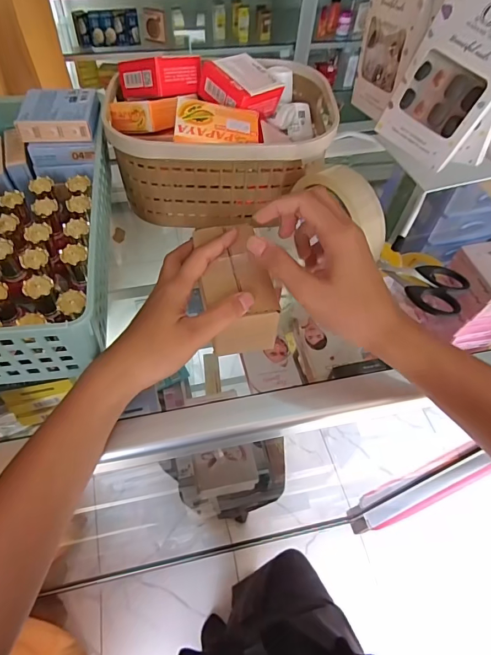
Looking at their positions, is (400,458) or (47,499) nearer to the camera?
(47,499)

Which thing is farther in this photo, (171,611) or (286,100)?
(171,611)

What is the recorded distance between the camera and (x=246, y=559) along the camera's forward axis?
1.142 m

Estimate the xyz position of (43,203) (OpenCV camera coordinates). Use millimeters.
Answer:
(-182, -110, 344)

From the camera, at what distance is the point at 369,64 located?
379 millimetres

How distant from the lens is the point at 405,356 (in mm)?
280

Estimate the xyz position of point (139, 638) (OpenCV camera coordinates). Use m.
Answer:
(-0.286, 0.833, 1.021)

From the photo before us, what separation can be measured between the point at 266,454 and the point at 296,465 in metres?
0.482

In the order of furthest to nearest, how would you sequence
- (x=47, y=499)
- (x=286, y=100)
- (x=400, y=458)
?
(x=400, y=458), (x=286, y=100), (x=47, y=499)

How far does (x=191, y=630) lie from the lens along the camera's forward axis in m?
1.044

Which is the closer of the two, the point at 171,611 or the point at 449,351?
the point at 449,351

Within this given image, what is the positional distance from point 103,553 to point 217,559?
0.329 m

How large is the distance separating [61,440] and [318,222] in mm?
226

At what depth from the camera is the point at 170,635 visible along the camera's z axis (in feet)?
3.398

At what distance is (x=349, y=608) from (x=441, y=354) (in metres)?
1.202

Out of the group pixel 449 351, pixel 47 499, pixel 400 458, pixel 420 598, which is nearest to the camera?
pixel 47 499

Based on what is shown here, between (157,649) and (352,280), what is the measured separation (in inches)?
47.04

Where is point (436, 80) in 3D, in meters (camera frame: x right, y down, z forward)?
(0.145, -0.190, 0.323)

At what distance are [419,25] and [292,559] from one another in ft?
2.710

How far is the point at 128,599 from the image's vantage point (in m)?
1.060

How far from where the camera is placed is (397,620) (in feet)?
3.563

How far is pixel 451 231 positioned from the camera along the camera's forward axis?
2.227ft

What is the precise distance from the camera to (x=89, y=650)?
1002mm
